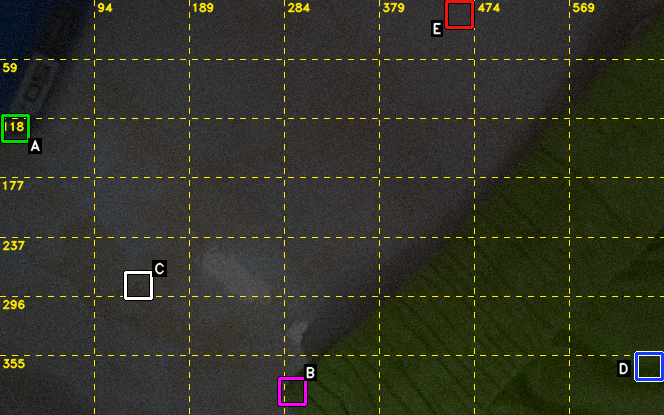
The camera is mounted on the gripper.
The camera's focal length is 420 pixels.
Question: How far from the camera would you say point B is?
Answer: The depth is 14.5 cm.

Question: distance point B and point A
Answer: It's about 11.6 cm.

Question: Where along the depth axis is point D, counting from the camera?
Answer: 13.6 cm from the camera.

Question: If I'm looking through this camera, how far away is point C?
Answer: Looks like 16.0 cm.

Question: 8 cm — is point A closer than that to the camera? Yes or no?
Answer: no

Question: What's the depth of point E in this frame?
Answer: Roughly 13.6 cm from the viewpoint.

